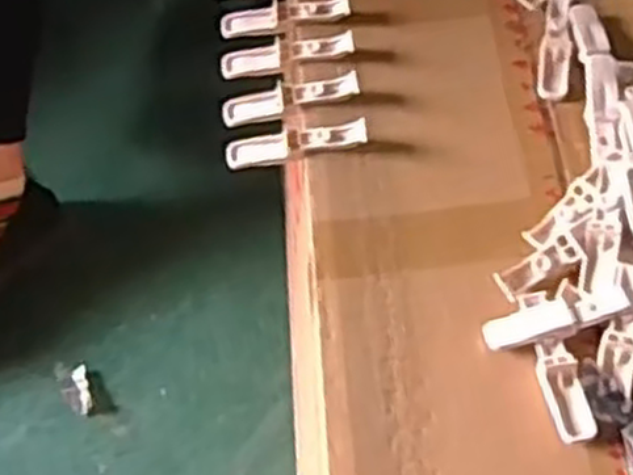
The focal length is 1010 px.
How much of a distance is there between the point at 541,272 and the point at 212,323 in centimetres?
44.7

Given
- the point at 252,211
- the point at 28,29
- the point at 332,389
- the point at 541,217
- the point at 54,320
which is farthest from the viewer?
the point at 252,211

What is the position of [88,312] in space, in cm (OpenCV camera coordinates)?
(-22.9, 7.6, 101.7)

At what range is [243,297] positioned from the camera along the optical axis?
3.409 feet

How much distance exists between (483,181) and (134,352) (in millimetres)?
436

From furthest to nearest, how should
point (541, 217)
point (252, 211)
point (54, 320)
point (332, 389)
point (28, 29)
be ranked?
point (252, 211), point (54, 320), point (28, 29), point (541, 217), point (332, 389)

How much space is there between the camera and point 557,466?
59.2 centimetres

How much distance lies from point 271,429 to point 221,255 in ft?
0.744

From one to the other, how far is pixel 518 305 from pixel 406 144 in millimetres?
144

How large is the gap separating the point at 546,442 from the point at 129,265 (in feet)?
1.872

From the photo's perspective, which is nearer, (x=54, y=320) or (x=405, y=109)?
(x=405, y=109)

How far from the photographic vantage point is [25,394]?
3.082ft

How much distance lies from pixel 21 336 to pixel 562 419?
57.2 cm

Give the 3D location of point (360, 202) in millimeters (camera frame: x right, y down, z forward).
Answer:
(29, -23, 679)

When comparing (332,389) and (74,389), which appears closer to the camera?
(332,389)

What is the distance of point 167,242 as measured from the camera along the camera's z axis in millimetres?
1075

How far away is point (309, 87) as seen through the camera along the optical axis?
72.0cm

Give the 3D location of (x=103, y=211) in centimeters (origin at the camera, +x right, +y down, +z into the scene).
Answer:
(-22.1, -2.7, 104.6)

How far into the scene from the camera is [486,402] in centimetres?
61.1

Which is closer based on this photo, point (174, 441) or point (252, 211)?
point (174, 441)

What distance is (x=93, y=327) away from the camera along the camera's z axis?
100.5 cm

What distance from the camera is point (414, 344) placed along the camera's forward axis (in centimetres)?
62.5

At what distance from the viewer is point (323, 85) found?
0.718m
